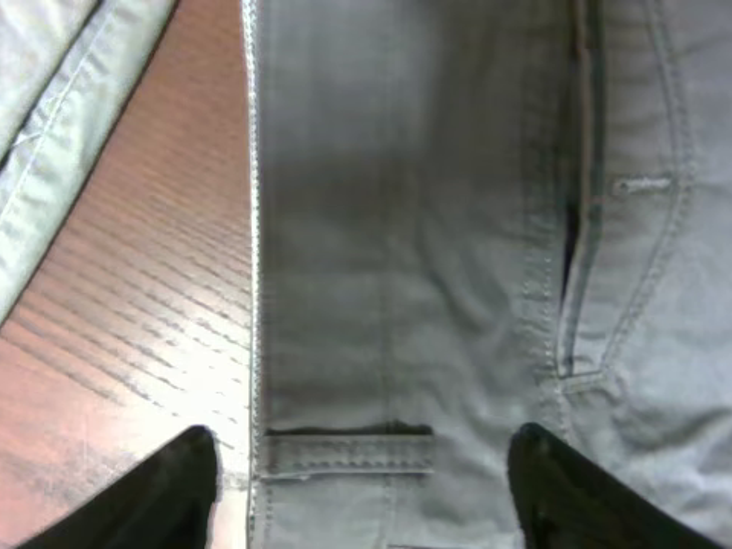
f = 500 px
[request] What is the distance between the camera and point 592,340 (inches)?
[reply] 6.4 inches from the camera.
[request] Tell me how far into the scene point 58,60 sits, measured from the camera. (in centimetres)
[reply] Point 58,60 sits about 16.0 centimetres away.
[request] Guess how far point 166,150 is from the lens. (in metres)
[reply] About 0.173 metres.
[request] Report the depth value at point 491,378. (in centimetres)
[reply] 15.5 centimetres, roughly.
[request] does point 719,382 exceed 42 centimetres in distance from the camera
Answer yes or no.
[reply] No
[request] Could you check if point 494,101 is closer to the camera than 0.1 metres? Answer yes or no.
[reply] No
